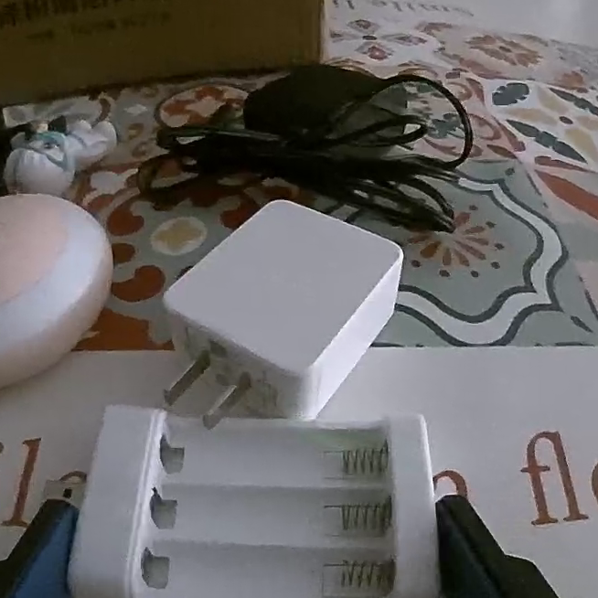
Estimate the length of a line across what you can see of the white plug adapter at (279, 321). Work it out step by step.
Actual size ≈ 4.7 cm
Endpoints: (201, 261), (346, 374)
Size in the image = √((346 - 201)² + (374 - 261)²) = 184 px
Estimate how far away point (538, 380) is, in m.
0.143
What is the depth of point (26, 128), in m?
0.218
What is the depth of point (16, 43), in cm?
22.9
